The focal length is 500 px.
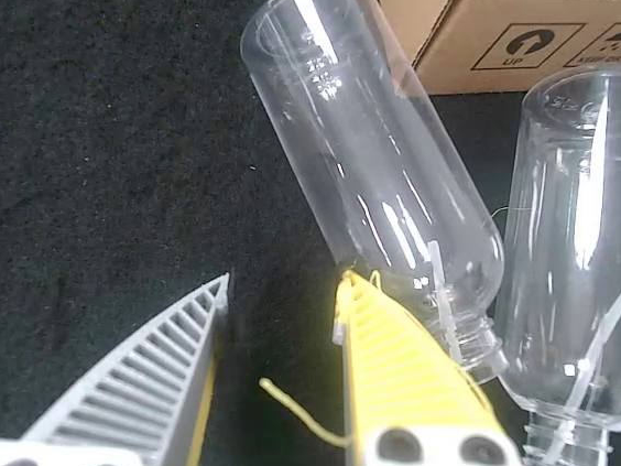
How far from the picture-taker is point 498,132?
7.77 inches

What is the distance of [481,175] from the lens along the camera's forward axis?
0.192m

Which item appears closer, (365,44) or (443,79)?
(365,44)

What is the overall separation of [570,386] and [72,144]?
172 millimetres

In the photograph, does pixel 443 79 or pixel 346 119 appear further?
pixel 443 79

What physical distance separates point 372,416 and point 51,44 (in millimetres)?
172

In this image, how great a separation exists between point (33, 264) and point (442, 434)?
5.35 inches

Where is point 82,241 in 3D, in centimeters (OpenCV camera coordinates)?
(-7.6, 0.3, 16.4)

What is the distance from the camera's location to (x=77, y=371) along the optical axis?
155 mm

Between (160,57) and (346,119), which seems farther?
(160,57)

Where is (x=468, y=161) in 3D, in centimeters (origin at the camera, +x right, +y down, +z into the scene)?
(6.0, -2.7, 19.3)

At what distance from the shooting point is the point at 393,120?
0.478 ft

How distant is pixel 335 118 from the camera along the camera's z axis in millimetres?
147

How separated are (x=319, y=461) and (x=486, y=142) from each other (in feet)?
0.425

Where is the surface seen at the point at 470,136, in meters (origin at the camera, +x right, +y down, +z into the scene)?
(0.062, -0.037, 0.196)

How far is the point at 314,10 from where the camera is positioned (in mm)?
149

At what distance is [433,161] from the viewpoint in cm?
14.4

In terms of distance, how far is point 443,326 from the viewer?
13.5cm

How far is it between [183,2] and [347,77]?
0.288 ft

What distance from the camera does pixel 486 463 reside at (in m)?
0.086
